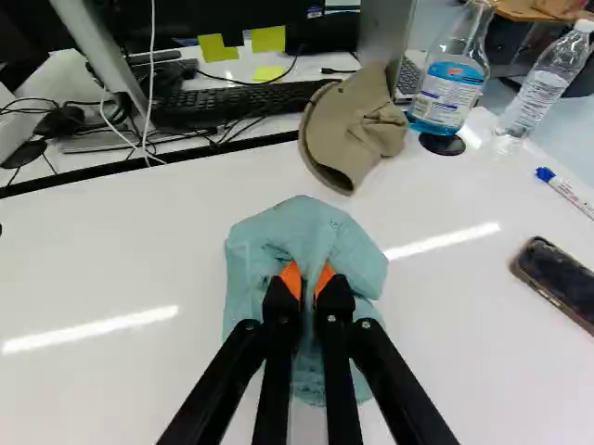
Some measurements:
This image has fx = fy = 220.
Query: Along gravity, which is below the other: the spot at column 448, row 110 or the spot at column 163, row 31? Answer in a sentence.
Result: It's the spot at column 448, row 110.
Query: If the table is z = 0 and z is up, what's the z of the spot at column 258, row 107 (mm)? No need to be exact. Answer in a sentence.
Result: It's 26 mm up.
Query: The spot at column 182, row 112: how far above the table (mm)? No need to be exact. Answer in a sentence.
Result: It's 37 mm up.
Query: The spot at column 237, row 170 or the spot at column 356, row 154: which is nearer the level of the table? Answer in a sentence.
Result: It's the spot at column 237, row 170.
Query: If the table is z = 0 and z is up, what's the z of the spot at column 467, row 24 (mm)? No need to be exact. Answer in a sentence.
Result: It's 172 mm up.
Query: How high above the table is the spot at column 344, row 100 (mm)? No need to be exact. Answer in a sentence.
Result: Its height is 35 mm.
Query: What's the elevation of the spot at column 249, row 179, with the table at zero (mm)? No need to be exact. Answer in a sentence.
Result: Its height is 0 mm.
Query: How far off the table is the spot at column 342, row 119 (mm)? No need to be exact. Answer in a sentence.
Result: Its height is 23 mm.
